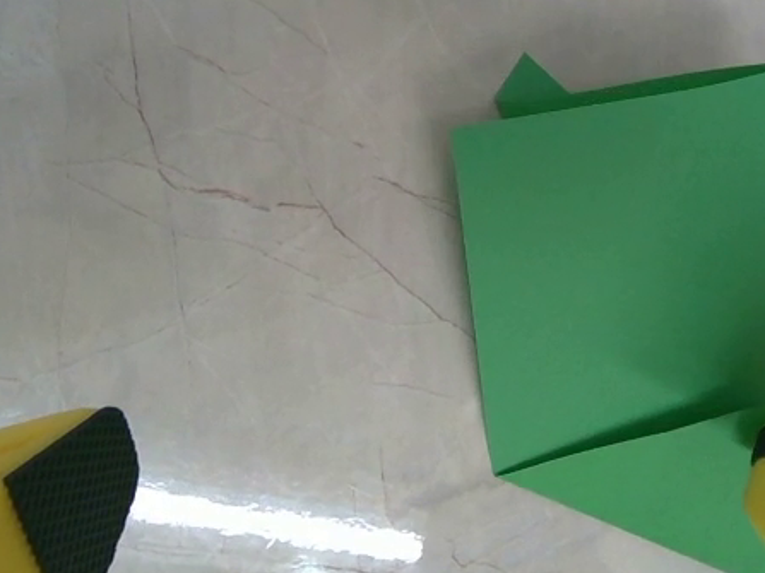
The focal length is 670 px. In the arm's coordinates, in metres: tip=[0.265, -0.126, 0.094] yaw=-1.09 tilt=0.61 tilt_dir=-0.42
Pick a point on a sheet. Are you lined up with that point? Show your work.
Sheet: pixel (627, 272)
Going straight down, the gripper lands at: (302, 310)
Error right in the picture ≈ 0.087 m
Error up in the picture ≈ 0.003 m
Picture right, in the arm's axes = (cos(yaw), sin(yaw)) = (cos(-1.09), sin(-1.09)) = (0.462, -0.887)
Picture up, in the arm's axes = (-sin(yaw), cos(yaw)) = (0.887, 0.462)
Move = error right × picture right + error up × picture up = 0.087 × (0.462, -0.887) + 0.003 × (0.887, 0.462) = (0.043, -0.076) m
Target = tip + move = (0.265, -0.126) + (0.043, -0.076) = (0.308, -0.202) m
Length of the move = √(0.043² + (-0.076)²) = 0.087 m
Lined up (within 0.02 m)? 0.087 ≥ 0.02, so no
